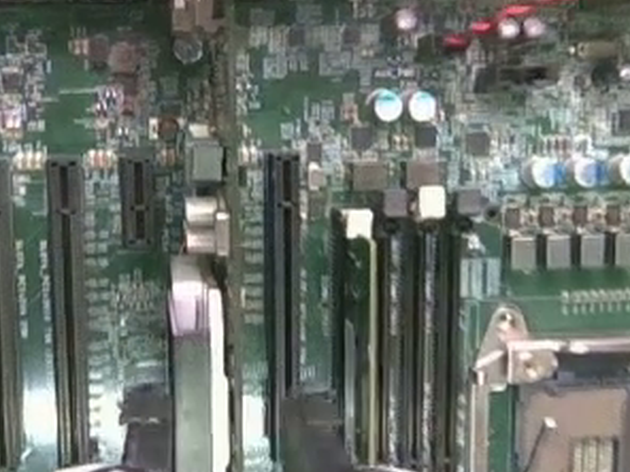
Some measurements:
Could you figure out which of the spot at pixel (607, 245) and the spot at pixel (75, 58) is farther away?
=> spot at pixel (607, 245)
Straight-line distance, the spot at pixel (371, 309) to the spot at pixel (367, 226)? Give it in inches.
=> 1.1
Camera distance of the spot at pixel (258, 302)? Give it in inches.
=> 9.6
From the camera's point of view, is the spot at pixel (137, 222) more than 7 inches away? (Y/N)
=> Y
